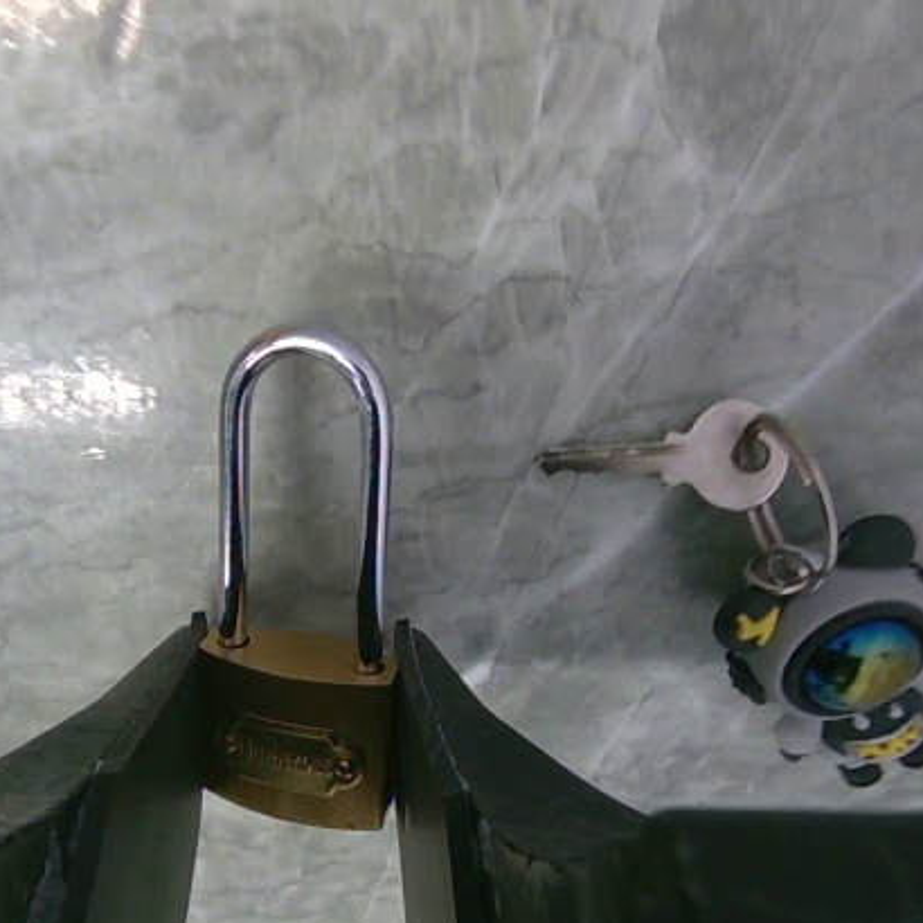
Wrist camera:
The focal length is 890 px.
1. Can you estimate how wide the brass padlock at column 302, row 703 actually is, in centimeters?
2.5 cm
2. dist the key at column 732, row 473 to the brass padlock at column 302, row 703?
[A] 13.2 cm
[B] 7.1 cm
B
